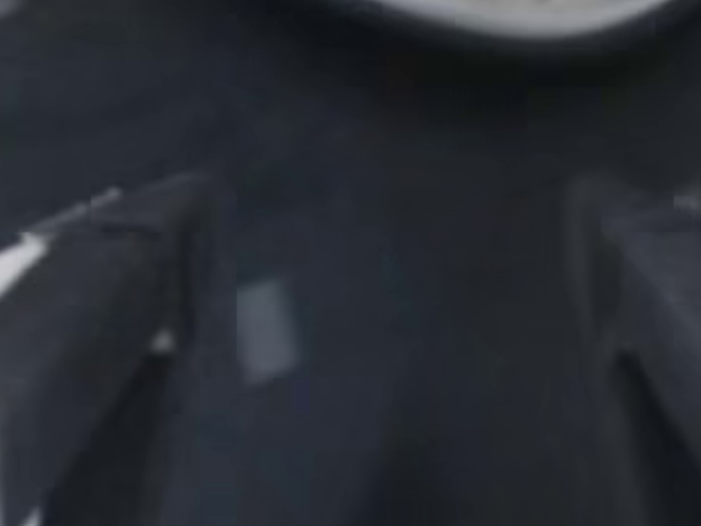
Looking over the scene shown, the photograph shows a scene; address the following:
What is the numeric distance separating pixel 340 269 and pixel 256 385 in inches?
1.15

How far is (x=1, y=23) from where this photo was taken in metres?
0.31

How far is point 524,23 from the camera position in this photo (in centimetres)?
26.7

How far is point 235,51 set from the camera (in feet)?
1.01

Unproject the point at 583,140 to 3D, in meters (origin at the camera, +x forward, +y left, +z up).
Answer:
(0.302, -0.049, 0.026)

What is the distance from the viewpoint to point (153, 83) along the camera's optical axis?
30.7 centimetres

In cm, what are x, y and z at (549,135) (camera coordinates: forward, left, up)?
(30.2, -4.2, 2.7)

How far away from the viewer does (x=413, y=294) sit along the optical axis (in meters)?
0.30

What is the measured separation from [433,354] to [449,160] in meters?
0.04

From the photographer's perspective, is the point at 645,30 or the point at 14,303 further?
the point at 645,30

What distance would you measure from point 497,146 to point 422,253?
0.03 m

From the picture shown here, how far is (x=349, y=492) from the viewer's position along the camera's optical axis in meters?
0.29

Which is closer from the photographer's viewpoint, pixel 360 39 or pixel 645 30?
pixel 645 30

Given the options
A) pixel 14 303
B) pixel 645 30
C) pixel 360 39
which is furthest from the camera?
pixel 360 39

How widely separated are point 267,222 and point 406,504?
64 mm

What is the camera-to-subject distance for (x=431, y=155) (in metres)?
0.30

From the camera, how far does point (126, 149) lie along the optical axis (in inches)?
12.02

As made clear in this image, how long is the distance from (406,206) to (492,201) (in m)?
0.02

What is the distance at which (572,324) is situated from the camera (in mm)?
295

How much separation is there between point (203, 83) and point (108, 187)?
30 mm

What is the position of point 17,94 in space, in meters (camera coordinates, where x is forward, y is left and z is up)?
(0.308, 0.071, 0.036)

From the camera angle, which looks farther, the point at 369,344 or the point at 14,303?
the point at 369,344

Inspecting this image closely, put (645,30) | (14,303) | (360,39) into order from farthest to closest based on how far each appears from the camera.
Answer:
(360,39) → (645,30) → (14,303)
